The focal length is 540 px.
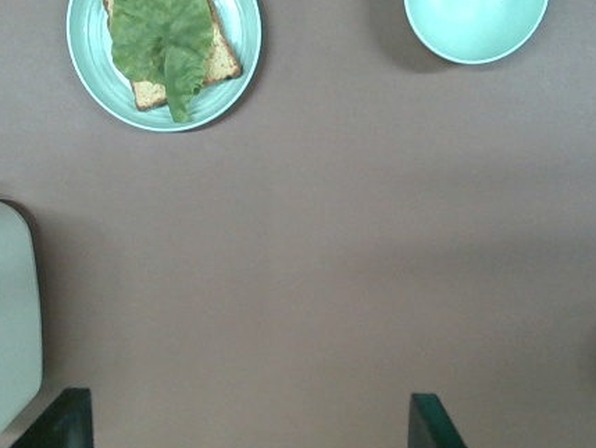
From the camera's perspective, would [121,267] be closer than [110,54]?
No

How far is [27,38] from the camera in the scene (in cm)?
56.1

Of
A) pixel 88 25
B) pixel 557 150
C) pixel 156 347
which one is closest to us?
pixel 88 25

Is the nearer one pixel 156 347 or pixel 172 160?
pixel 172 160

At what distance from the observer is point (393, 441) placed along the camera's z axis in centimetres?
65.2

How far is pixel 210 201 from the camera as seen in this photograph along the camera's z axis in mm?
595

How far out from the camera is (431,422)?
132mm

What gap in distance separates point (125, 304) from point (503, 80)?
1.591 ft

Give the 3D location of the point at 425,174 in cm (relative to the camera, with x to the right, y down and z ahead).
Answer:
(13.8, -5.4, 58.7)

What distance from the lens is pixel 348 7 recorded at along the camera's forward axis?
55.3 cm

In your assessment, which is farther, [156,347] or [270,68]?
[156,347]

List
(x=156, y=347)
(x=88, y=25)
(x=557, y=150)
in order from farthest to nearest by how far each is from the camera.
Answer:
(x=156, y=347)
(x=557, y=150)
(x=88, y=25)

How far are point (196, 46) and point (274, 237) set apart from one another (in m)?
0.22

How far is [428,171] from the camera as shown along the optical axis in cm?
58.6

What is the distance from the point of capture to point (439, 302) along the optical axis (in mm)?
616

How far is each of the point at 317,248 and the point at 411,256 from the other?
0.348 ft

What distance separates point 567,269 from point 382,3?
35.5 cm

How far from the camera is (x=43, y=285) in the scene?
61.7 centimetres

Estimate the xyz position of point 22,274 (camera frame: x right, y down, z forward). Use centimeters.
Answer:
(-29.2, 5.4, 56.2)

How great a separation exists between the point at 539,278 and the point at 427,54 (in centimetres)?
27.9

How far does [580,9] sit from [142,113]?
465 mm

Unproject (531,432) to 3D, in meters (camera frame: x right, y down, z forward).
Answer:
(0.278, 0.248, 0.648)

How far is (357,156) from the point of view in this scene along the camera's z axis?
58.4 centimetres
